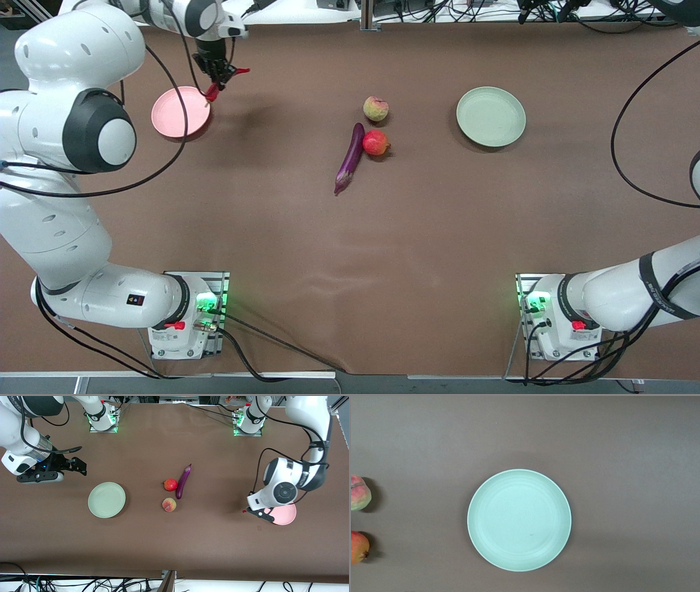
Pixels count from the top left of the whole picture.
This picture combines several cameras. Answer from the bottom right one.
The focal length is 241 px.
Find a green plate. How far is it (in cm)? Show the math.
Location: (519, 521)
Edge pixels: (467, 520), (571, 520)
Apparent size = 571 - 467 = 104 px
Physical size ≈ 22.9 cm
Distance = focal length × physical size / apparent size = 241 × 22.9 / 104 = 53.1 cm
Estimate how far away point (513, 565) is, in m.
0.549
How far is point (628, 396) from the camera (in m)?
0.504
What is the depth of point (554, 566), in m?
0.562
